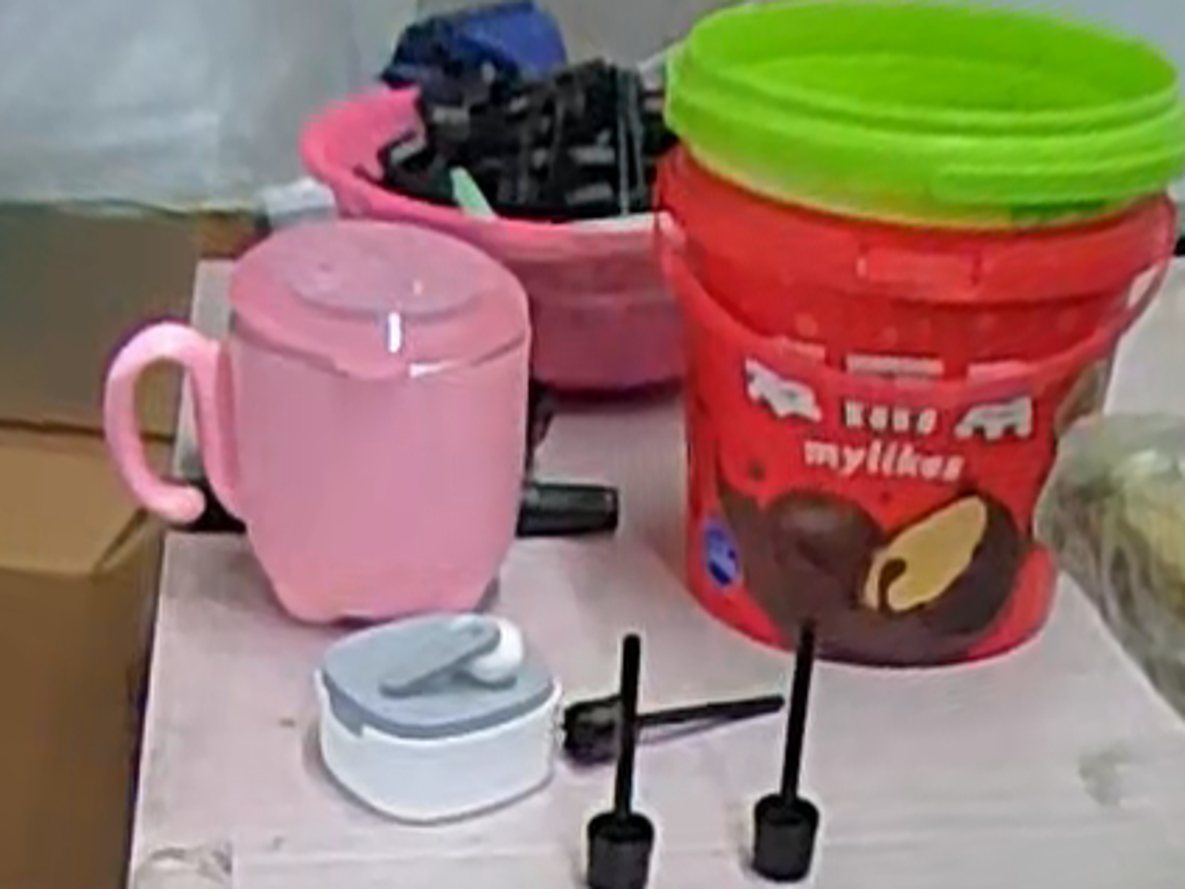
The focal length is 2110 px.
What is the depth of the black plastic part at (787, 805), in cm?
48.0
